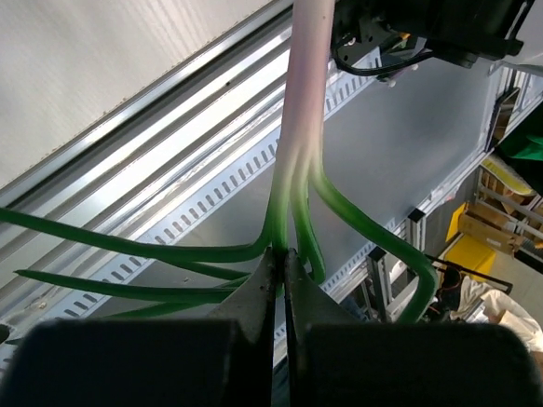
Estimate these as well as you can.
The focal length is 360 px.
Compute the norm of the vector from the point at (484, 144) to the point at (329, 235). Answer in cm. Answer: 49.8 cm
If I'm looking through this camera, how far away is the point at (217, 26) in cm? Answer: 30.5 cm
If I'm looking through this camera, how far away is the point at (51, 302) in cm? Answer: 34.3 cm
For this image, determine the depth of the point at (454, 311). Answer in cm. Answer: 239.3 cm
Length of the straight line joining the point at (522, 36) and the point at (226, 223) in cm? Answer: 33.8 cm
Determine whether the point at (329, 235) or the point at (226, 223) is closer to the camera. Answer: The point at (226, 223)
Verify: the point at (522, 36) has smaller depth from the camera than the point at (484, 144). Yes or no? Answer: Yes
